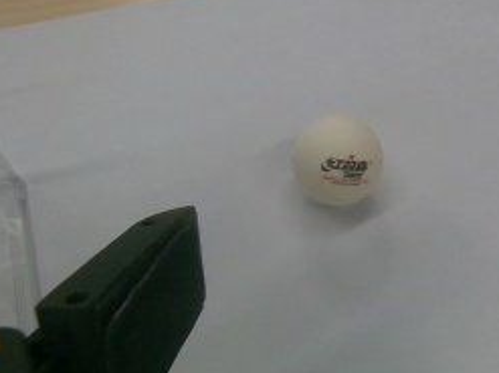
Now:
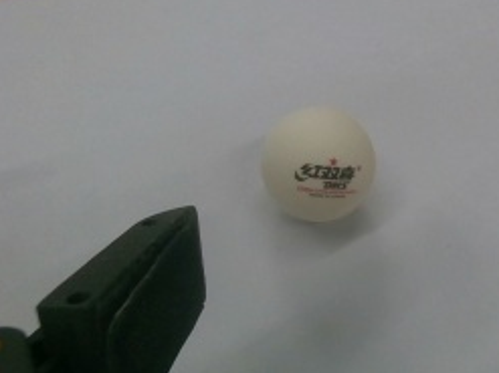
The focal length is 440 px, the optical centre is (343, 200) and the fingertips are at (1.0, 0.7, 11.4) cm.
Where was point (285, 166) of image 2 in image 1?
[313, 160]
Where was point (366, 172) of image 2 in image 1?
[376, 166]
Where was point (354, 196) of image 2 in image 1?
[366, 185]
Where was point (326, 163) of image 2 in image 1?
[346, 158]
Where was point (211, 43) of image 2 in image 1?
[239, 58]
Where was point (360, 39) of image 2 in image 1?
[368, 56]
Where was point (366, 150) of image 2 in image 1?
[376, 149]
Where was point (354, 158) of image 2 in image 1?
[367, 154]
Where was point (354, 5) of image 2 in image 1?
[363, 25]
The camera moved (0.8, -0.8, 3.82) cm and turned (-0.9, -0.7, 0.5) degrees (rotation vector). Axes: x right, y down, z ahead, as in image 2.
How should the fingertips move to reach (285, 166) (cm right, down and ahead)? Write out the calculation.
In image 1: (313, 160)
Lens distortion: small
With the camera's turn undone = (313, 160) rotated by (0.9, 0.7, -0.5) degrees = (318, 153)
Parallax in x = 318 − 285 = 33 px
Pixels from centre = 318 − 343 = -25 px
Depth = (focal length × move right − pixels from centre × move ahead) ÷ parallax = (440 × 0.8 − (-25) × 3.82) ÷ 33 = (352 − (-95.5)) ÷ 33 = 447.5 ÷ 33 = 13.6 cm
Right of the camera = (x − centre x) × depth ÷ focal length = (285 − 343) × 13.6 ÷ 440 = -1.8 cm
Down from the camera = (y − centre y) × depth ÷ focal length = (166 − 200) × 13.6 ÷ 440 = -1.1 cm
From the fingertips = (right, down, depth) − fingertips = (-1.8, -1.1, 13.6) − (1.0, 0.7, 11.4) = (-2.8, -1.8, 2.2) cm
Is that point where the fingertips would close? no
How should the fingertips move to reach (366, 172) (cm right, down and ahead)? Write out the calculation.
In image 1: (376, 166)
Lens distortion: small
With the camera's turn undone = (376, 166) rotated by (0.9, 0.7, -0.5) degrees = (381, 159)
Parallax in x = 381 − 366 = 15 px
Pixels from centre = 381 − 343 = 38 px
Depth = (focal length × move right − pixels from centre × move ahead) ÷ parallax = (440 × 0.8 − 38 × 3.82) ÷ 15 = (352 − 145.16) ÷ 15 = 206.84 ÷ 15 = 13.8 cm
Right of the camera = (x − centre x) × depth ÷ focal length = (366 − 343) × 13.8 ÷ 440 = 0.7 cm
Down from the camera = (y − centre y) × depth ÷ focal length = (172 − 200) × 13.8 ÷ 440 = -0.9 cm
From the fingertips = (right, down, depth) − fingertips = (0.7, -0.9, 13.8) − (1.0, 0.7, 11.4) = (-0.3, -1.6, 2.4) cm
Is that point where the fingertips would close? no
